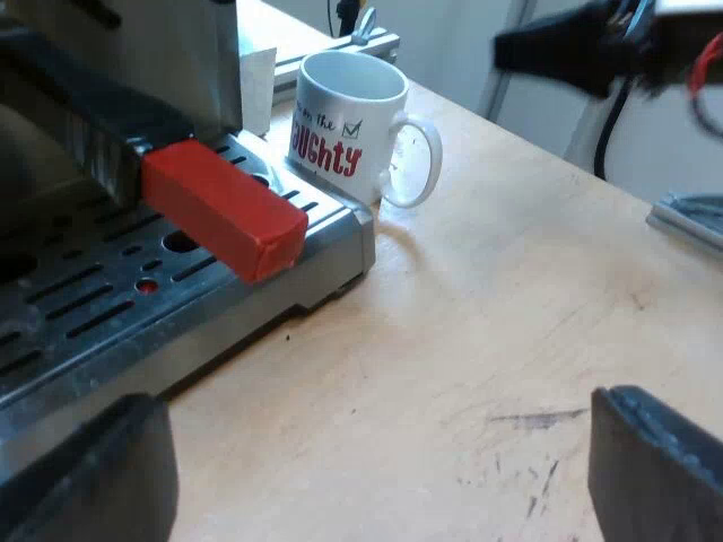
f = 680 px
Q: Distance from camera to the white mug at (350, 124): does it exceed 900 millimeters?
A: no
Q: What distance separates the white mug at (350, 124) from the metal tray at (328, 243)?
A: around 111 millimeters
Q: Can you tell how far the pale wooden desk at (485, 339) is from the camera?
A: around 454 millimeters
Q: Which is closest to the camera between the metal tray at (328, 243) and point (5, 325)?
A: point (5, 325)
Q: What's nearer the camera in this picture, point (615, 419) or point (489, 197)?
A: point (615, 419)
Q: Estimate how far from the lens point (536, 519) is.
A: around 357 millimeters
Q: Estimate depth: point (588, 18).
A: around 390 millimeters
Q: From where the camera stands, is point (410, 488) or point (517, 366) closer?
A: point (410, 488)
